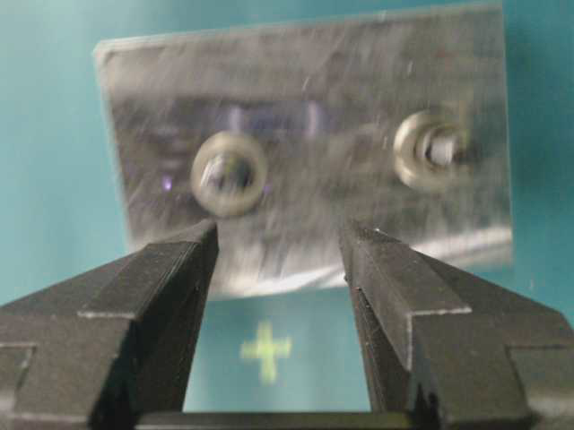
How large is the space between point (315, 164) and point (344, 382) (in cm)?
10.5

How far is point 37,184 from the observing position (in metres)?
0.243

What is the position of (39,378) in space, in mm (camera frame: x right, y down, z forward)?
(-31, 20, 73)

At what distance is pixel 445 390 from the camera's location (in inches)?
2.86

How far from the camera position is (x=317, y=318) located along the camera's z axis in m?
0.257

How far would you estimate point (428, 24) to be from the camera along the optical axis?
211 millimetres

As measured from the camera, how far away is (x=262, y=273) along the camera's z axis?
0.228 metres

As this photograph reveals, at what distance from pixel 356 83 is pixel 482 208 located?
0.068 m

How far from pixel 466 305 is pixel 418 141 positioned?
111 mm

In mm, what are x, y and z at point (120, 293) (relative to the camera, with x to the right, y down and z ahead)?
(-27, 11, 95)

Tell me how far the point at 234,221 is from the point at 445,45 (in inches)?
4.00

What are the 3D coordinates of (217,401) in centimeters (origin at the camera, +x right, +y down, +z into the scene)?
(-3.0, 8.0, 26.3)

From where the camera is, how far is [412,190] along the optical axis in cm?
22.3

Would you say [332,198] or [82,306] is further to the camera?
[332,198]

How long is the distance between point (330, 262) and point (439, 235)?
43 mm

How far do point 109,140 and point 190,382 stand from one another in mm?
111

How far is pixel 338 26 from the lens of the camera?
0.210 m

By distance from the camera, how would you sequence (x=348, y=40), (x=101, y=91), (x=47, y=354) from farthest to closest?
(x=101, y=91) > (x=348, y=40) > (x=47, y=354)

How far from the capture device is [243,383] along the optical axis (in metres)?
0.262

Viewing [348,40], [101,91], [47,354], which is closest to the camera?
[47,354]

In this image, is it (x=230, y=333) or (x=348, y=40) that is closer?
(x=348, y=40)

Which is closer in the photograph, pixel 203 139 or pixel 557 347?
pixel 557 347

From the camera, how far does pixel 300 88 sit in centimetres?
21.4
